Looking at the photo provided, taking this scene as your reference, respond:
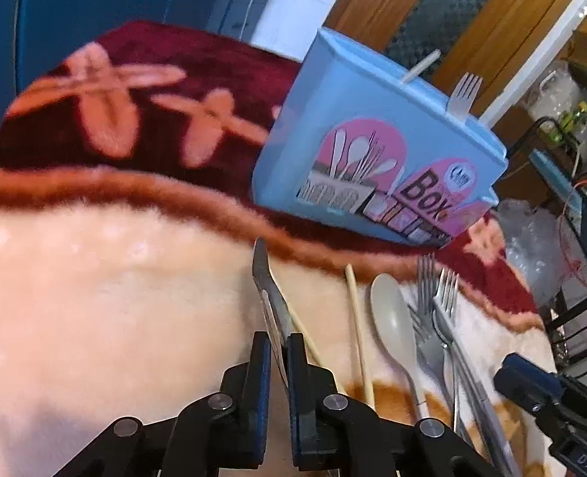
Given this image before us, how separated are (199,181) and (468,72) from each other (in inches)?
58.63

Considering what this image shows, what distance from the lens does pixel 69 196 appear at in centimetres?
13.1

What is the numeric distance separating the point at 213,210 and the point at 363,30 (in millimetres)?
1364

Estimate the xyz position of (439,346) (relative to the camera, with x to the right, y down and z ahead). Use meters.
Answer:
(0.097, 0.069, 0.177)

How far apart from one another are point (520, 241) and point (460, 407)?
45.6 centimetres

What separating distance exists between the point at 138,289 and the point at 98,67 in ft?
0.750

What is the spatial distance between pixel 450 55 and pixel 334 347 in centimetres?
148.2

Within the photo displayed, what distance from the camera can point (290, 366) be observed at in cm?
9.6

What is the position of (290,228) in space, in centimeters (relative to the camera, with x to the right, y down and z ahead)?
(-0.2, -0.6, 18.8)

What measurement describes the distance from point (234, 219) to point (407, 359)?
0.417ft

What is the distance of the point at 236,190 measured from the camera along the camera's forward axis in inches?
7.48

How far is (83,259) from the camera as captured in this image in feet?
0.386

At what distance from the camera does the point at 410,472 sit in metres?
0.058

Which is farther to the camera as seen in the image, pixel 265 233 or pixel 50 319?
pixel 265 233

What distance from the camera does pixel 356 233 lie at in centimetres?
21.6

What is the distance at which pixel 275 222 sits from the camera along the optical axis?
18.6 centimetres

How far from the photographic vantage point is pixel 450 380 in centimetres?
16.9

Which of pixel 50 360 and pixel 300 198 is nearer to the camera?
pixel 50 360

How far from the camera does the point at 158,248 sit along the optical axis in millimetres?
139

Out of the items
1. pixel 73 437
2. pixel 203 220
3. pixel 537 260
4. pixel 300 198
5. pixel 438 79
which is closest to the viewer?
pixel 73 437

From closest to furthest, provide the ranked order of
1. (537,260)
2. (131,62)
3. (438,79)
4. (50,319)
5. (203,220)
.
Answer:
(50,319)
(203,220)
(131,62)
(537,260)
(438,79)

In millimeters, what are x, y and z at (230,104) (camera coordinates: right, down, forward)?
(-54, -117, 248)

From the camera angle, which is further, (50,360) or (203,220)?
(203,220)
